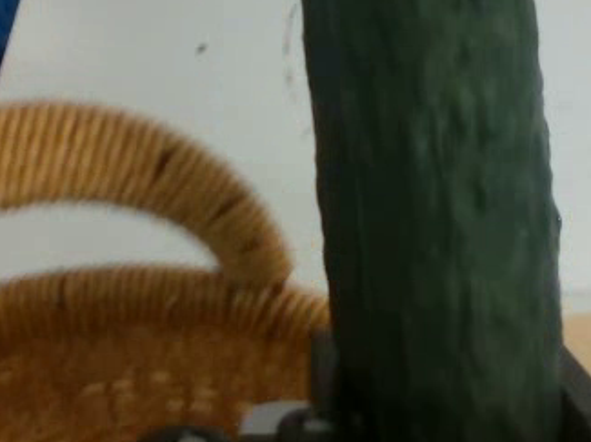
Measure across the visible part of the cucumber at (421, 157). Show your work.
Actual span ≈ 2.9 cm
Endpoints: (316, 168), (548, 144)
Span in pixels = √((548 − 316)² + (168 − 144)²) = 233 px
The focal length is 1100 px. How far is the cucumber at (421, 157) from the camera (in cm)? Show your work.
Distance from the camera = focal length × actual span ÷ span in pixels = 1100 × 2.9 ÷ 233 = 13.7 cm
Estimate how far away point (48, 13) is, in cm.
41.3
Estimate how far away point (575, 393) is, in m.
0.143
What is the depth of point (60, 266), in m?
0.374
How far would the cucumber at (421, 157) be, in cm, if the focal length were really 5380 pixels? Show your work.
Distance from the camera = focal length × actual span ÷ span in pixels = 5380 × 2.9 ÷ 233 = 67.0 cm
